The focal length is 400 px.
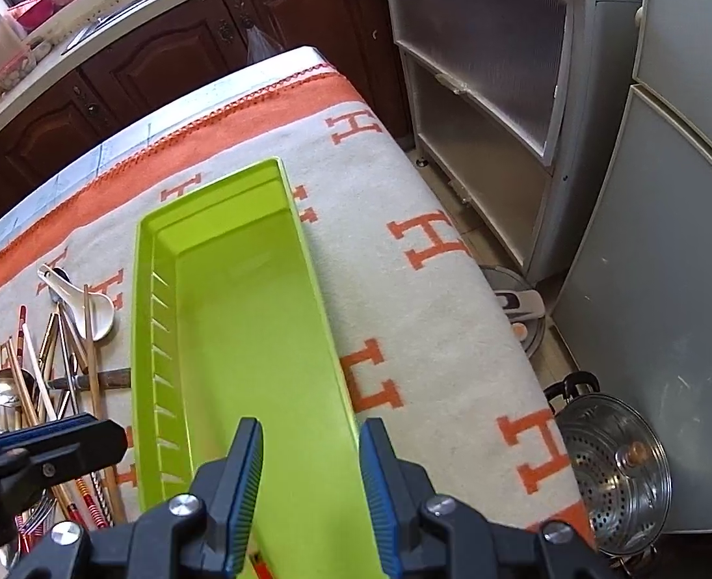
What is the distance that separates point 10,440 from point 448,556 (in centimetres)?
16.3

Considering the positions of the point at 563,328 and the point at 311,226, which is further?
the point at 563,328

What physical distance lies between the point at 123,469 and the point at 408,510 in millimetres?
228

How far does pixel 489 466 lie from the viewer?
7.13 inches

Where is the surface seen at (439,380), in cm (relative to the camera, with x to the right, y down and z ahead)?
(4.7, 4.9, 21.1)

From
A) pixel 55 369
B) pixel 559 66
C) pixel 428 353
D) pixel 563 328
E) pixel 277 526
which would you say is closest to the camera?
pixel 277 526

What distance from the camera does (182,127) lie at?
1.390ft

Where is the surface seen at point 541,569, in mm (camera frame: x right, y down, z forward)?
(39, 54, 58)

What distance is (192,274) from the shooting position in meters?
0.284

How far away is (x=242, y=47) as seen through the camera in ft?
2.616

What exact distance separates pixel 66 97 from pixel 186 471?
941 millimetres

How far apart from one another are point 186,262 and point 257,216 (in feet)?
0.218

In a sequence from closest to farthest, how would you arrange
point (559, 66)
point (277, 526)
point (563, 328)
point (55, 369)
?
1. point (277, 526)
2. point (55, 369)
3. point (559, 66)
4. point (563, 328)

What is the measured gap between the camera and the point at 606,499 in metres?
0.428

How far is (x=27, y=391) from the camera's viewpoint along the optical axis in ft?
0.814

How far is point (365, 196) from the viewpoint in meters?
0.293

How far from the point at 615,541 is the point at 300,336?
0.541 m

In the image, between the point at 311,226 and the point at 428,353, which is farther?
the point at 311,226

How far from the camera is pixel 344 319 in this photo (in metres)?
0.242

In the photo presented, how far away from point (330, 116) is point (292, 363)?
0.247m

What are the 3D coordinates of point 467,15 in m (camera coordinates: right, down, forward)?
(0.210, -0.485, 0.562)

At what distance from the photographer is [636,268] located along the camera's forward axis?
0.472 m

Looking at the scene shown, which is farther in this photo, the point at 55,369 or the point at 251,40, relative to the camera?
the point at 251,40
